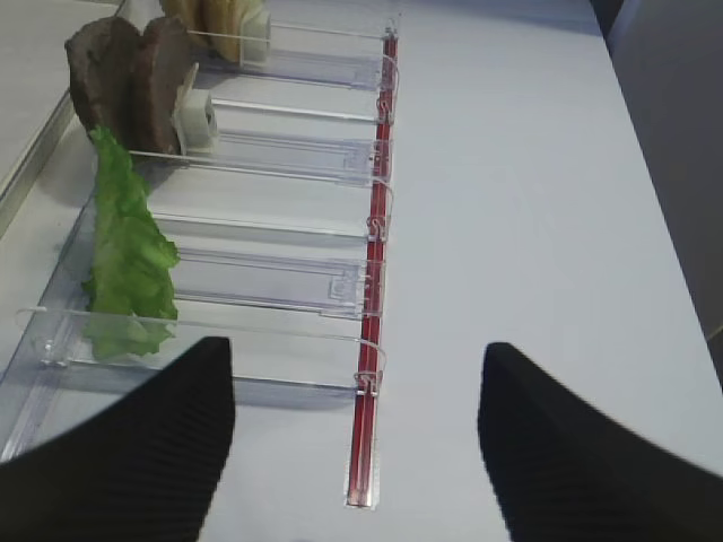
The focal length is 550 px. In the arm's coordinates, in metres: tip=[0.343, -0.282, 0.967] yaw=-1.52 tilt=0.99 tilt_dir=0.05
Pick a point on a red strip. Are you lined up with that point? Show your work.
Red strip: at (359, 494)
Going straight down, the gripper lands at: (362, 514)
Gap right in the image ≈ -0.002 m
Gap up in the image ≈ 0.009 m
Image right, in the arm's axes = (cos(yaw), sin(yaw)) = (cos(-1.52), sin(-1.52)) = (0.051, -0.999)
Image up, in the arm's axes = (-sin(yaw), cos(yaw)) = (0.999, 0.051)
Move = gap right · image right + gap up · image up = -0.002 · (0.051, -0.999) + 0.009 · (0.999, 0.051) = (0.009, 0.002) m
Target = tip + move = (0.343, -0.282) + (0.009, 0.002) = (0.352, -0.280) m
Distance to move = √(0.009² + 0.002²) = 0.009 m
Lined up (within 0.02 m)? 0.009 < 0.02, so yes
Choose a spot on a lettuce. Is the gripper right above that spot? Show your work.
Lettuce: at (129, 282)
Going straight down, the gripper lands at: (362, 514)
Gap right in the image ≈ -0.111 m
Gap up in the image ≈ 0.092 m
Image right, in the arm's axes = (cos(yaw), sin(yaw)) = (cos(-1.52), sin(-1.52)) = (0.051, -0.999)
Image up, in the arm's axes = (-sin(yaw), cos(yaw)) = (0.999, 0.051)
Move = gap right · image right + gap up · image up = -0.111 · (0.051, -0.999) + 0.092 · (0.999, 0.051) = (0.086, 0.116) m
Target = tip + move = (0.343, -0.282) + (0.086, 0.116) = (0.429, -0.166) m
Distance to move = √(0.086² + 0.116²) = 0.144 m
Lined up (within 0.02 m)? 0.144 ≥ 0.02, so no
